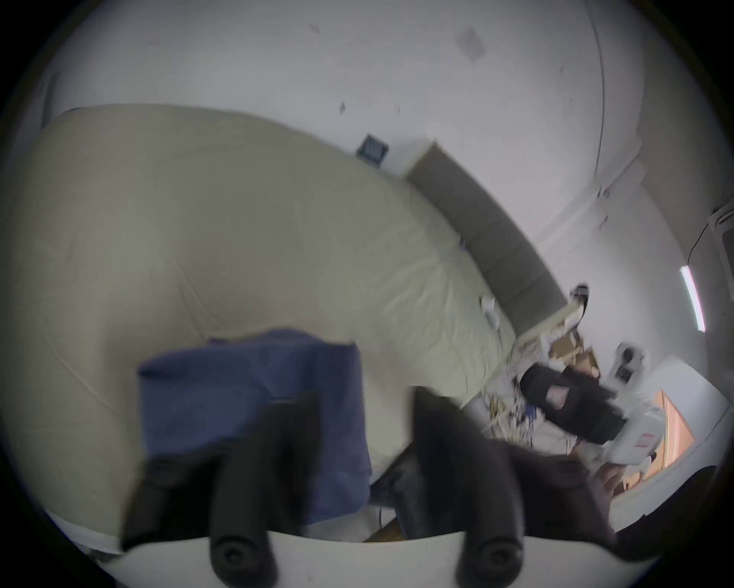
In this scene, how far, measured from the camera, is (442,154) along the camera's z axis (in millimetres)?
1106

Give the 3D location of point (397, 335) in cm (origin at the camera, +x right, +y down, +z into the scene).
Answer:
(5.9, 8.1, 41.8)

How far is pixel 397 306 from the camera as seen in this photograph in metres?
0.473

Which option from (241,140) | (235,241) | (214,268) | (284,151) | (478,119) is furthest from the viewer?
(478,119)

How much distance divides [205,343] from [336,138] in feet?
3.726

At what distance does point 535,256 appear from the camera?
0.753 m

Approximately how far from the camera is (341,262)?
0.432 m

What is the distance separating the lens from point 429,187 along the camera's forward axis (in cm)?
113.7

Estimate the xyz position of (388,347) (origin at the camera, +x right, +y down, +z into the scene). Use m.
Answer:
(0.037, 0.095, 0.382)

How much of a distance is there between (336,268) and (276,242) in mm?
122

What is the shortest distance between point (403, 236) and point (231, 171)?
0.548 m

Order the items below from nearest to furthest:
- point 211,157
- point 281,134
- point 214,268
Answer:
point 214,268 → point 211,157 → point 281,134

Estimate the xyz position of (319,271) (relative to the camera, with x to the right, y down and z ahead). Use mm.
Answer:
(-85, -42, 376)

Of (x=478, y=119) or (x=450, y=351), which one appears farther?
(x=478, y=119)

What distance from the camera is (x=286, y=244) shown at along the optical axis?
359mm

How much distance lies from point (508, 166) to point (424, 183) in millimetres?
858

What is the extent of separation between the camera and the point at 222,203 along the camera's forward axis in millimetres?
306

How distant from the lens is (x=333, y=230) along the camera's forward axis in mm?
473

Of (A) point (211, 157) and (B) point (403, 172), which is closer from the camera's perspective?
(A) point (211, 157)

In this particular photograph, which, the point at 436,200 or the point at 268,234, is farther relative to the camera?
the point at 436,200

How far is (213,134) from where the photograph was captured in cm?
39.0

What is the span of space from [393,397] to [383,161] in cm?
128.8

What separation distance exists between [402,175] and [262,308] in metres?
1.365
